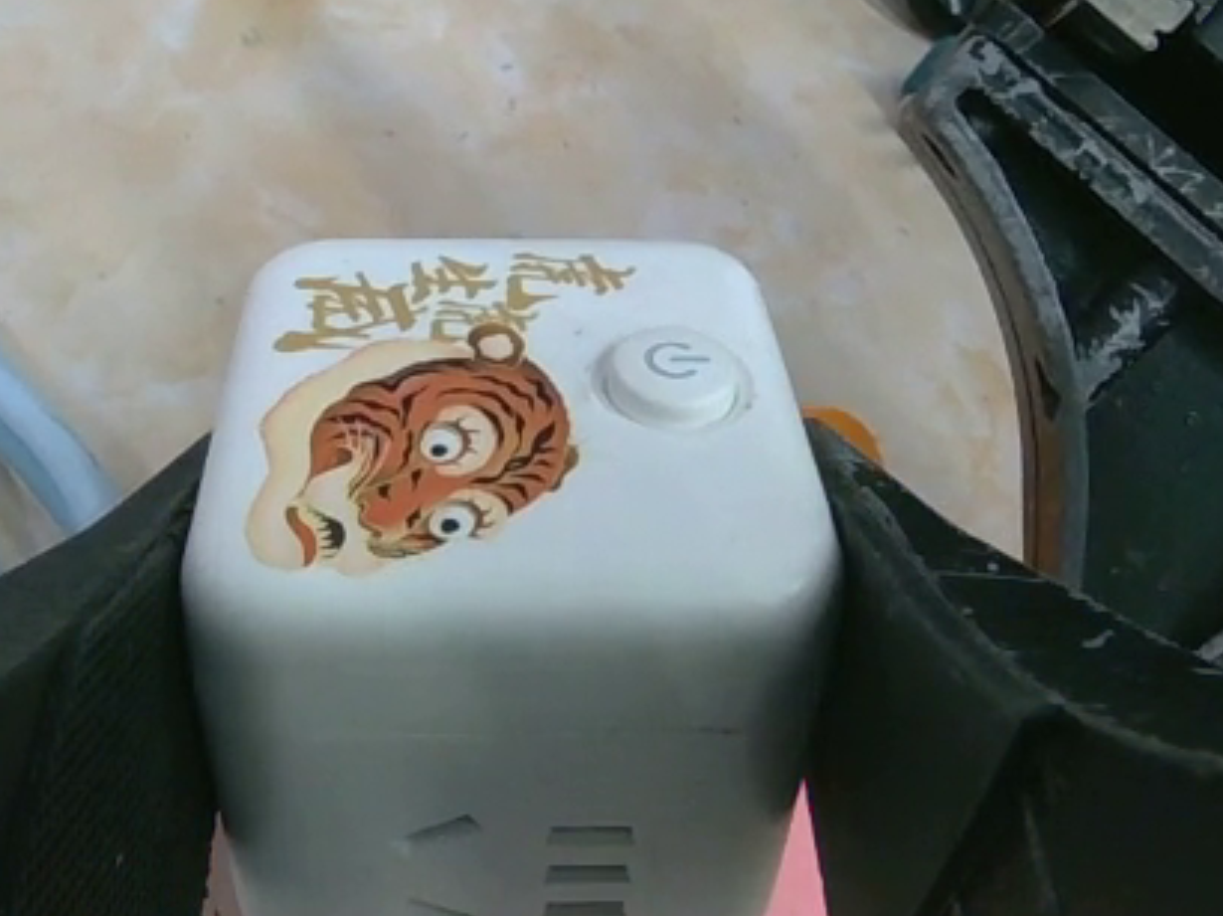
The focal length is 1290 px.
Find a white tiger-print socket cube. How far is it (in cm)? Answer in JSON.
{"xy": [508, 586], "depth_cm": 10.3}
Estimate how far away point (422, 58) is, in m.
0.330
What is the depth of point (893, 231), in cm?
35.0
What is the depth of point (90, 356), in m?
0.254
